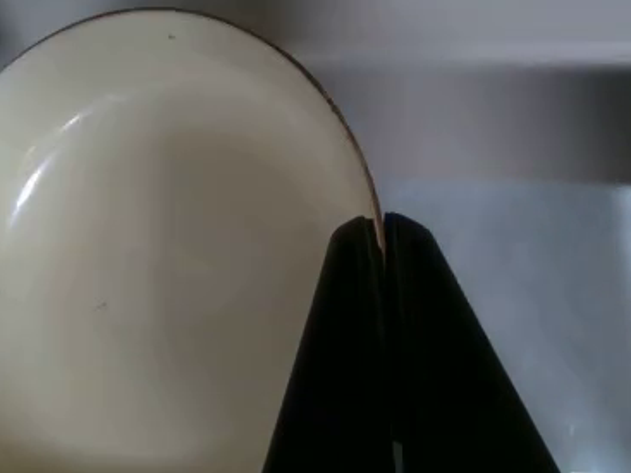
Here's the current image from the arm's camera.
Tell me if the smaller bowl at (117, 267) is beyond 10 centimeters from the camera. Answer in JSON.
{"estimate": true}
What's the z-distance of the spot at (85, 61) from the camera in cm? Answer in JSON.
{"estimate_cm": 16.3}
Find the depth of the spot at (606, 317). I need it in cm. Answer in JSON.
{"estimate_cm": 57.8}
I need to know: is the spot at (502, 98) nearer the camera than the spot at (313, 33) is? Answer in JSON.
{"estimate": false}
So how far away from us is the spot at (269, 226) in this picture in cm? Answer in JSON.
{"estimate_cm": 16.0}
